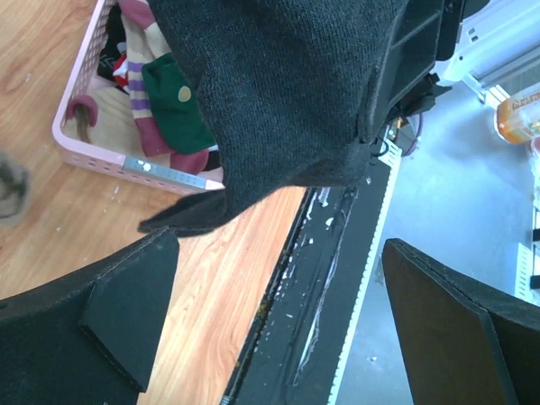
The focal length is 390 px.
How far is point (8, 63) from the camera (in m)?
0.408
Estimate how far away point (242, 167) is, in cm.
14.2
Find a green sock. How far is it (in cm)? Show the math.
Pixel: (186, 133)
Edges: (154, 61), (194, 152)
Apparent size = sqrt((194 - 154)**2 + (152 - 61)**2) = 99 px
True size ~ 10.1 cm
Distance = focal length * true size / apparent size = 390 * 10.1 / 99 = 39.8 cm
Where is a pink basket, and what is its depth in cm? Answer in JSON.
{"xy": [186, 181], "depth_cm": 39.0}
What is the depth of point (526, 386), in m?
0.061
